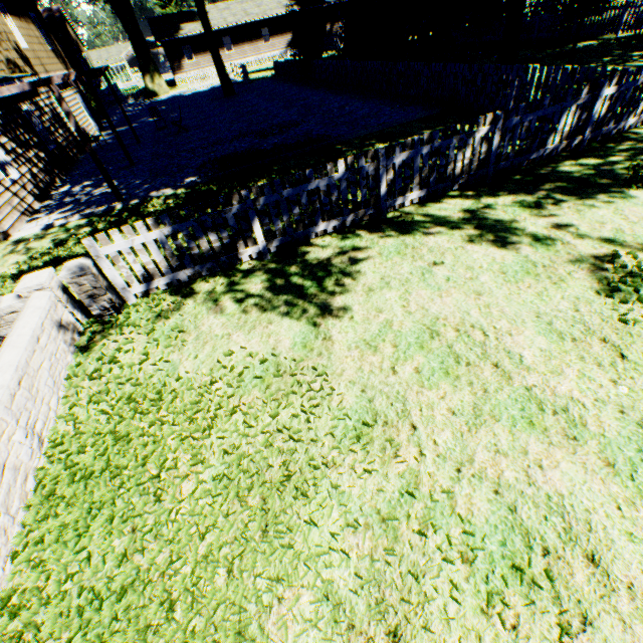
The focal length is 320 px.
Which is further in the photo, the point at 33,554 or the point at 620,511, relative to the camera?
the point at 33,554

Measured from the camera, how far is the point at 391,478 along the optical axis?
2.93 metres

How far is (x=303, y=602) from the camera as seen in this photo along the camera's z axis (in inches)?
94.7

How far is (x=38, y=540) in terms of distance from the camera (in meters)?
3.01

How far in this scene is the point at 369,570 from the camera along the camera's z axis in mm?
2422

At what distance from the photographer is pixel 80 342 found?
5.21 m

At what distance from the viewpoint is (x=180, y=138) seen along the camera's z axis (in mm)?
16156

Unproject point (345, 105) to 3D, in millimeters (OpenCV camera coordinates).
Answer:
(1110, -10133, 15117)

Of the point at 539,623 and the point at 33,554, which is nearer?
the point at 539,623

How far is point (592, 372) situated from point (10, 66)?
22.7 metres

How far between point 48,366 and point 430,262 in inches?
225

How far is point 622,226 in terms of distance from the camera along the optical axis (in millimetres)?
5031

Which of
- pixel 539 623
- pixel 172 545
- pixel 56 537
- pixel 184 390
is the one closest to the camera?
pixel 539 623

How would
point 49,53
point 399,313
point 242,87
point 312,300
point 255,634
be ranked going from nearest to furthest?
point 255,634
point 399,313
point 312,300
point 49,53
point 242,87

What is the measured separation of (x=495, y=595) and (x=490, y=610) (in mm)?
100

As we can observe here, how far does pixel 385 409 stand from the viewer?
3.44 m

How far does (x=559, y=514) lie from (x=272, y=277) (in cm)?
472

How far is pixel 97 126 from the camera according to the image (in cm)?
2242

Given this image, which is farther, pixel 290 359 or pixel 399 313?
pixel 399 313

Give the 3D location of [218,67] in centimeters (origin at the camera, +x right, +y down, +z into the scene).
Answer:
(-761, -1875, 2377)

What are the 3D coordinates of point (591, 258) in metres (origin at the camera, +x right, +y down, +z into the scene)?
(3.87, -0.90, 4.62)

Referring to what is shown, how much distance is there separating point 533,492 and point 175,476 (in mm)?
3301

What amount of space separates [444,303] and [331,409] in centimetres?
220
